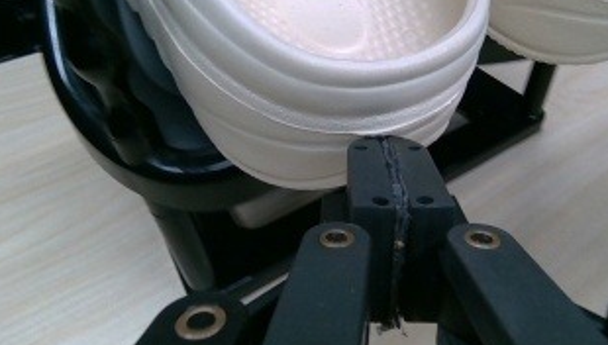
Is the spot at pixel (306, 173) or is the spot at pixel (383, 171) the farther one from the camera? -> The spot at pixel (306, 173) is deeper.
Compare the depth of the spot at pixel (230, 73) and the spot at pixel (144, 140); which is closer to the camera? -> The spot at pixel (230, 73) is the nearer one.
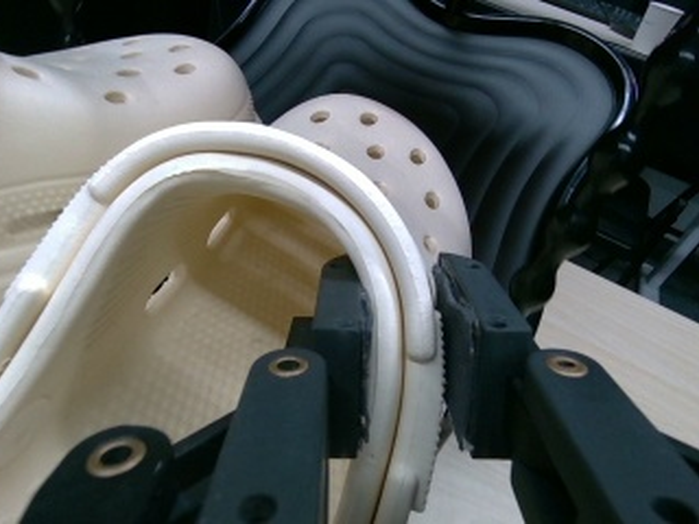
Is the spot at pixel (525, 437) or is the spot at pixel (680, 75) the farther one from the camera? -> The spot at pixel (680, 75) is deeper.
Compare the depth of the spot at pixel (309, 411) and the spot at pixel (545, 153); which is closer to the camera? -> The spot at pixel (309, 411) is the nearer one.
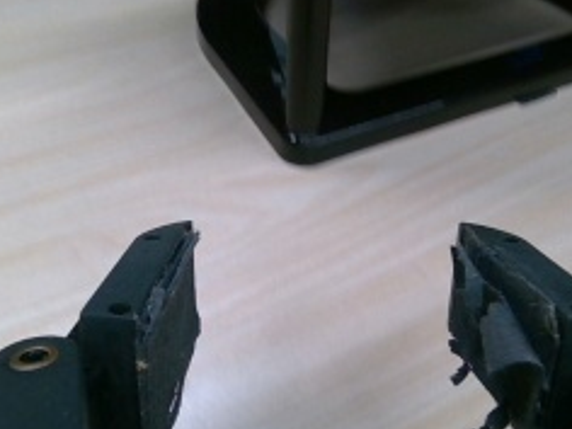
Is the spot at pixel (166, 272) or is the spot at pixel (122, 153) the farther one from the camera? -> The spot at pixel (122, 153) is deeper.
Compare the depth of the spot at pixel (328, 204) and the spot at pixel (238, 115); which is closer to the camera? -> The spot at pixel (328, 204) is the nearer one.
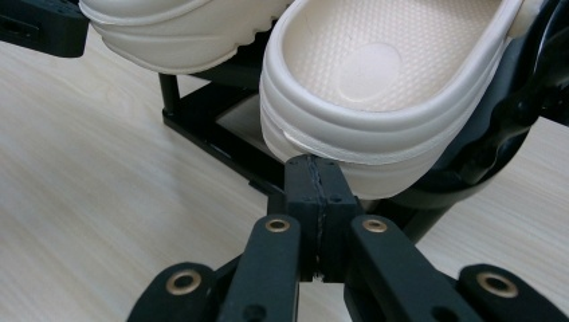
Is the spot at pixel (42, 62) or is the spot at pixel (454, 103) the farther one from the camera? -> The spot at pixel (42, 62) is deeper.
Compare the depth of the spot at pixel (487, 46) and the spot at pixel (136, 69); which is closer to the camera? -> The spot at pixel (487, 46) is the nearer one.
